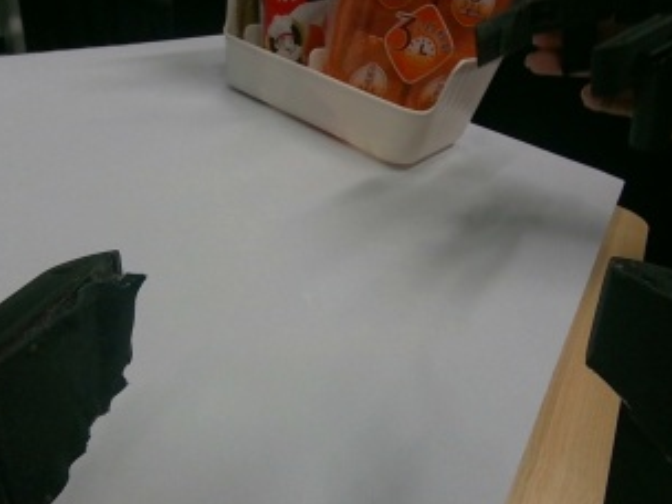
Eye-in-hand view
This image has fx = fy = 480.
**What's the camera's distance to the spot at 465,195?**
about 390 mm

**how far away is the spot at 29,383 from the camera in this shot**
about 62 mm

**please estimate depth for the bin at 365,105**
about 384 mm

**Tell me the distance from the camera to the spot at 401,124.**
about 379 mm

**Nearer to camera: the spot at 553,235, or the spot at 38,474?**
the spot at 38,474

